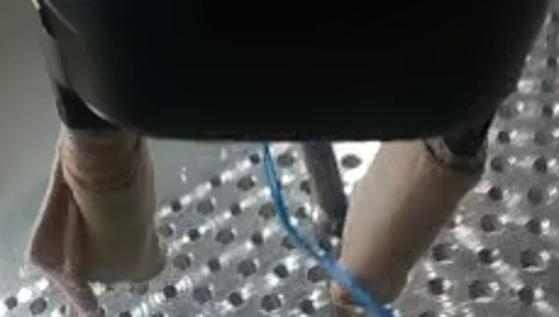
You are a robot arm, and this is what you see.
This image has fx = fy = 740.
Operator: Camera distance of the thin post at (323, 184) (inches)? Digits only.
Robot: 10.8
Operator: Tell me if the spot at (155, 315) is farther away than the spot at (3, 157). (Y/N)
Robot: N
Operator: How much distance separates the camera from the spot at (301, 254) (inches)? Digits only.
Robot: 11.0
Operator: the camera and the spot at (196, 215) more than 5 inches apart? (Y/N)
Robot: Y
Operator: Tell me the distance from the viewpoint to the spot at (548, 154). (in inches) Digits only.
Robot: 11.2
